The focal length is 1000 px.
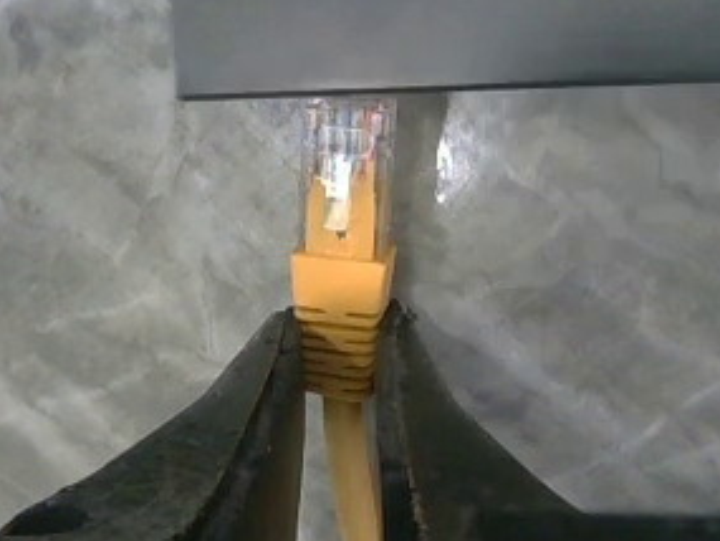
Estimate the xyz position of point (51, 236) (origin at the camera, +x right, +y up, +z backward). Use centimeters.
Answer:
(-5.1, 0.6, -16.6)

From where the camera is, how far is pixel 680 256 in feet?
0.447

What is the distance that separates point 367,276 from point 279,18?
36 mm

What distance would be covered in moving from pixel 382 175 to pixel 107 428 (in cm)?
7.4

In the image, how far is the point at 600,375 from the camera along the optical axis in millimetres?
144

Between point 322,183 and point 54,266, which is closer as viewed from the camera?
point 322,183

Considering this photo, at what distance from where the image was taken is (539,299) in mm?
144

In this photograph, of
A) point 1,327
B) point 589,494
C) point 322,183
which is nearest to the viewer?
point 322,183

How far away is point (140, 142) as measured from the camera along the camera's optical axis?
6.18 inches

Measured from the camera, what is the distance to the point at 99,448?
0.174m

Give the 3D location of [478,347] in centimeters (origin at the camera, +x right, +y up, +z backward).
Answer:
(1.8, -1.1, -14.9)

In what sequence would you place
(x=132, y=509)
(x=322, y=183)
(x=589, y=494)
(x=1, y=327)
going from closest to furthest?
(x=132, y=509), (x=322, y=183), (x=589, y=494), (x=1, y=327)

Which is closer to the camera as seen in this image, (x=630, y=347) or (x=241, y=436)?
(x=241, y=436)

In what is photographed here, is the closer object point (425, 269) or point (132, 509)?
point (132, 509)

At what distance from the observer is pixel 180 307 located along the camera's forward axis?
16.2 centimetres

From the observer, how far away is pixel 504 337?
0.482 feet

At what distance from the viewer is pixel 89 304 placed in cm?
16.7

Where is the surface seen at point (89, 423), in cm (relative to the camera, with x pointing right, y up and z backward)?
(-4.7, -2.6, -17.3)

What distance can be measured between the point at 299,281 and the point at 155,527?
63 mm

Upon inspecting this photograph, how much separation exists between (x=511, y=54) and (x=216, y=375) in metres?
0.080

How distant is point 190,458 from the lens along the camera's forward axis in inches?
3.62

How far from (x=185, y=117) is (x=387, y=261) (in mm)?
42

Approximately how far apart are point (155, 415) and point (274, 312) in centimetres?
3.0
